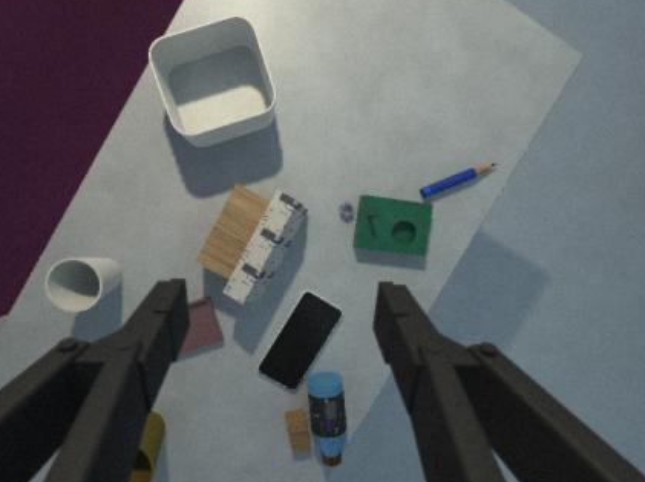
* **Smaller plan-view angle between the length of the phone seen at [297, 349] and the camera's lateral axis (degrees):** 58
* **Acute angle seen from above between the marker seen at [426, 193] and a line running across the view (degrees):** 21
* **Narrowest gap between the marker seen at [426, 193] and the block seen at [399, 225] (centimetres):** 0.9
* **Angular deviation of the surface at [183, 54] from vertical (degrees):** 1
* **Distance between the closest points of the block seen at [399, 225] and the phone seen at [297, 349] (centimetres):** 9.0
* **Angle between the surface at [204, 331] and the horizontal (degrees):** 0
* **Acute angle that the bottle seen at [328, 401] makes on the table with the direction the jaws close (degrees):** 83
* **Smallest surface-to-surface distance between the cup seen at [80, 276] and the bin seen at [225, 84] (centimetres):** 19.2
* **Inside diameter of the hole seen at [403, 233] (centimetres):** 3.7
